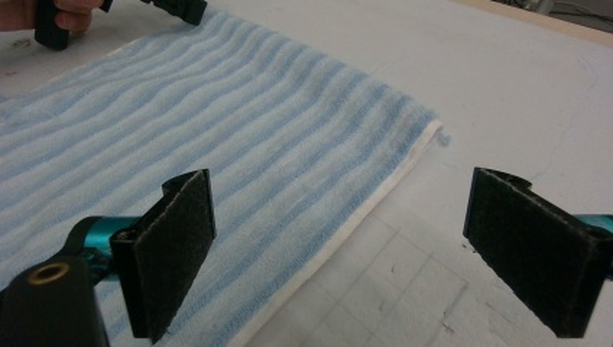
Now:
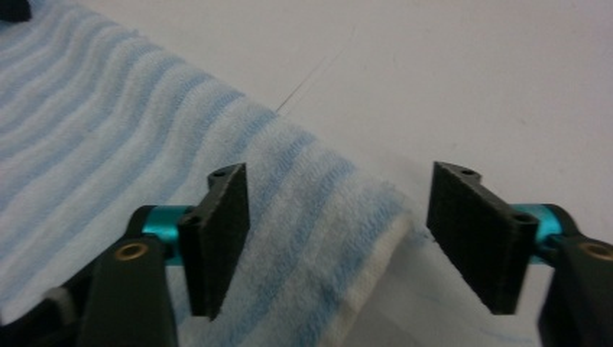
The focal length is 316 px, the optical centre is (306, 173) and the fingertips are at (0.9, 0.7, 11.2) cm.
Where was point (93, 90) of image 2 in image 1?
[251, 58]
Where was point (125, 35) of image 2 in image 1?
[272, 32]
